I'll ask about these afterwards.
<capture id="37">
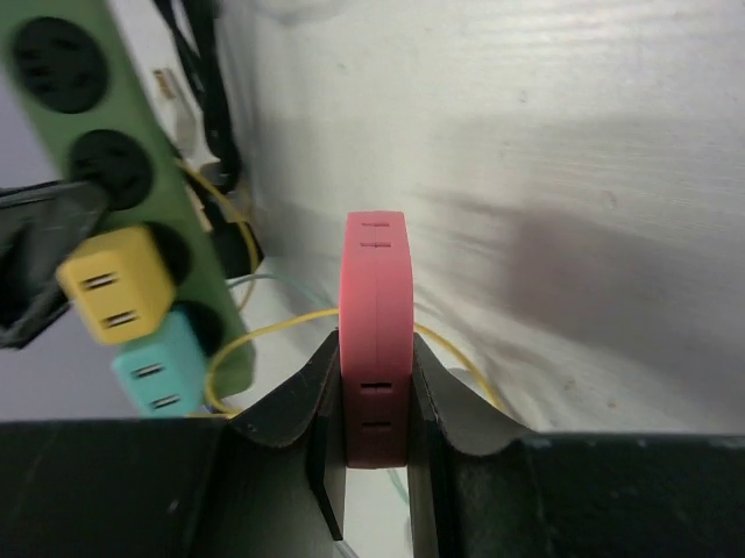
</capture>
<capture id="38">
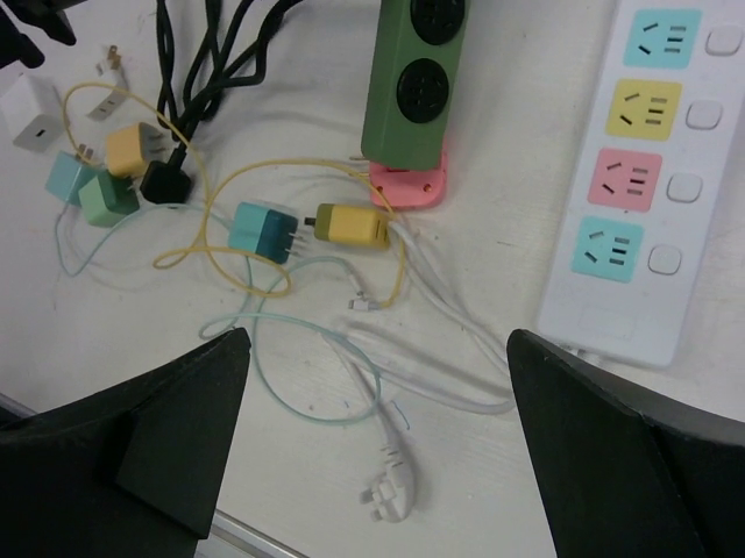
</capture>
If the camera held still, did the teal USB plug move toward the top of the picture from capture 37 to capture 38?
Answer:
yes
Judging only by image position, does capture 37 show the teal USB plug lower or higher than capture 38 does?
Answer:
lower
